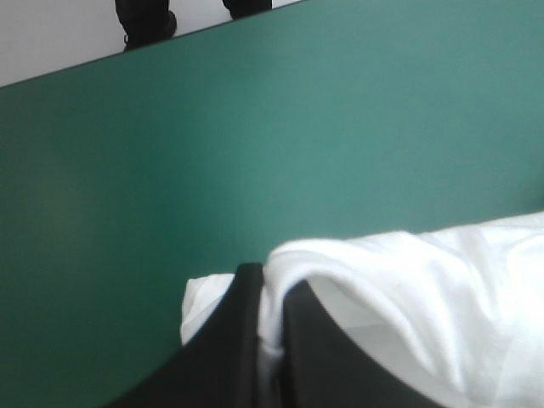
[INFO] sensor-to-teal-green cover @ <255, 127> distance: 13.5in
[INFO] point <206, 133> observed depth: 13.6in
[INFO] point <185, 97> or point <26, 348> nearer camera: Point <26, 348>
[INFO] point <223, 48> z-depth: 14.8in
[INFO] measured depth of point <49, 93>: 14.6in
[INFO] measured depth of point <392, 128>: 13.2in
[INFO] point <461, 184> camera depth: 12.3in
